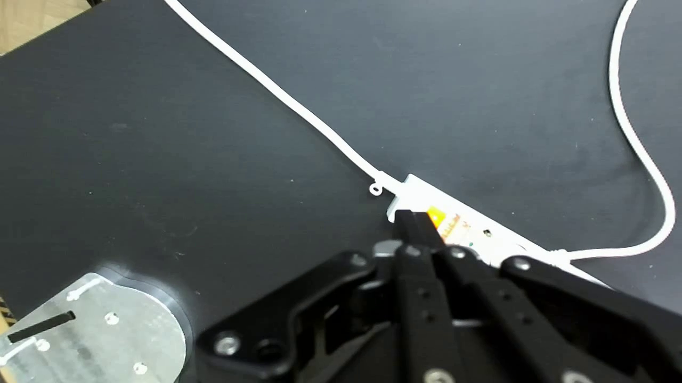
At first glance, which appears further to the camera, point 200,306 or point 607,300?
point 200,306

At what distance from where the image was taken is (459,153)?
41.0 cm

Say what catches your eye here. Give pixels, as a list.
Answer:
- white cord (298, 109)
- rounded clear-and-grey plate (106, 330)

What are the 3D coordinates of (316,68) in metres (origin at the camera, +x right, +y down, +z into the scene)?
(-0.027, -0.128, 0.401)

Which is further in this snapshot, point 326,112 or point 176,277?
point 176,277

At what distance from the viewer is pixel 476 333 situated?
0.311 feet

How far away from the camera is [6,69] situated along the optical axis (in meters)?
0.42

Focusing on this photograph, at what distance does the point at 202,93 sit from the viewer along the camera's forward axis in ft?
1.36

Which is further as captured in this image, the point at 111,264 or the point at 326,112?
the point at 111,264

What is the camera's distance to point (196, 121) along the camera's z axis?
42.1 centimetres

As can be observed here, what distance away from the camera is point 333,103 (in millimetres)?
407

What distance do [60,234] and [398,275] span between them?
0.49 meters

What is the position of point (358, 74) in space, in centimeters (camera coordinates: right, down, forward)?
(1.6, -12.2, 40.0)

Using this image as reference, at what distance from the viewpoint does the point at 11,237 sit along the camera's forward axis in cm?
46.5

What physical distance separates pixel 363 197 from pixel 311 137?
8.5 centimetres

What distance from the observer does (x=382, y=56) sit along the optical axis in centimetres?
39.4

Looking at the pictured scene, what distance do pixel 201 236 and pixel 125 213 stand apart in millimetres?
92

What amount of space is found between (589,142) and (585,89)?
0.178ft
